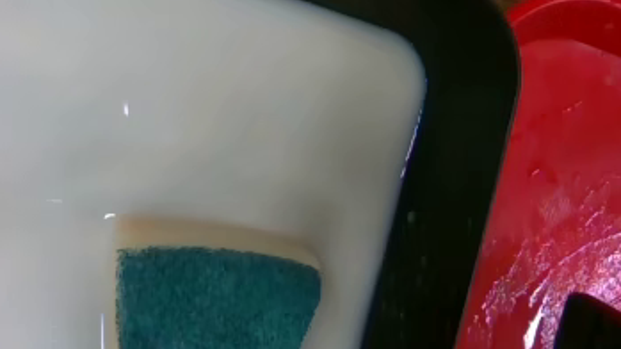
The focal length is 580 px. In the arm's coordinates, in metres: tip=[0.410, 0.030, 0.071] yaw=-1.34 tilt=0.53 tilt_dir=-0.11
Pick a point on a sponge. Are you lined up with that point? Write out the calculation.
Sponge: pixel (216, 282)
Going straight down, the gripper lands at: (227, 266)
Gap right in the image ≈ -0.003 m
Gap up in the image ≈ -0.004 m
Image right, in the arm's axes = (cos(yaw), sin(yaw)) = (cos(-1.34), sin(-1.34)) = (0.229, -0.973)
Image up, in the arm's axes = (-sin(yaw), cos(yaw)) = (0.973, 0.229)
Move = gap right × image right + gap up × image up = -0.003 × (0.229, -0.973) + (-0.004) × (0.973, 0.229) = (-0.005, 0.002) m
Goal = tip + move = (0.410, 0.030) + (-0.005, 0.002) = (0.405, 0.032) m
Distance to move = √((-0.005)² + 0.002²) = 0.005 m
Lined up (within 0.02 m)? 0.005 < 0.02, so yes
